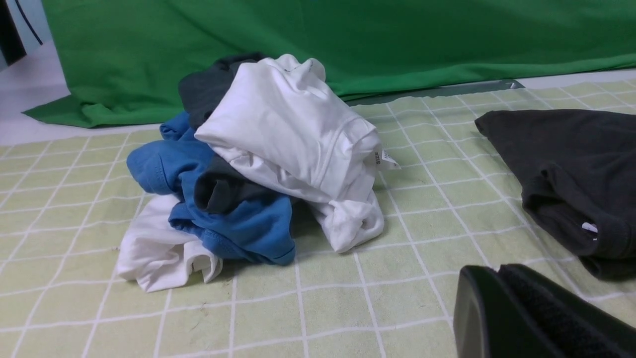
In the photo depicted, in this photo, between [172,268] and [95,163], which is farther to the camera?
[95,163]

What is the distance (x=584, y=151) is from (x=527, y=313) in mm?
415

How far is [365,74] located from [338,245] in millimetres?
348

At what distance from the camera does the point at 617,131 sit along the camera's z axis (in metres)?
0.454

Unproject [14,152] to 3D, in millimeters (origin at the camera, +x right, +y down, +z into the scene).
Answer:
(-365, -39, 540)

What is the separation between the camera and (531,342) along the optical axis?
0.286 feet

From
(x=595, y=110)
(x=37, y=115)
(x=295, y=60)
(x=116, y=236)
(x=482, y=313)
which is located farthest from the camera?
(x=37, y=115)

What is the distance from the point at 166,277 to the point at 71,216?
15.0 cm

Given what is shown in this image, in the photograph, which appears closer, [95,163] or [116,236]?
[116,236]

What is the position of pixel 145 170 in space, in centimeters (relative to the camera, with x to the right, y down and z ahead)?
(-13.7, -1.1, 35.4)

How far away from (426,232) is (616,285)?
5.29 inches

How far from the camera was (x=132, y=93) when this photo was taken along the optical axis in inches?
23.96

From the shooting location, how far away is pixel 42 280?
1.145ft

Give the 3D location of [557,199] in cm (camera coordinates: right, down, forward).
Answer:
(18.5, 1.1, 35.0)

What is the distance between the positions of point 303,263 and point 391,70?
1.229 ft

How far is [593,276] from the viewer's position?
31.9 cm

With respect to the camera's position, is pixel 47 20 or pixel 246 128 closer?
pixel 246 128

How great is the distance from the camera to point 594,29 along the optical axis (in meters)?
0.623

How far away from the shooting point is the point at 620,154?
37.7 cm

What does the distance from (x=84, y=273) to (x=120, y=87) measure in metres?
0.330

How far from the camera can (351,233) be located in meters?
0.350

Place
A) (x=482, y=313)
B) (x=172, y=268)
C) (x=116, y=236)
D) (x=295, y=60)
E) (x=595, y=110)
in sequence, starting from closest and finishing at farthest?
(x=482, y=313) → (x=172, y=268) → (x=116, y=236) → (x=295, y=60) → (x=595, y=110)

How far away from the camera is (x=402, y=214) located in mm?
393
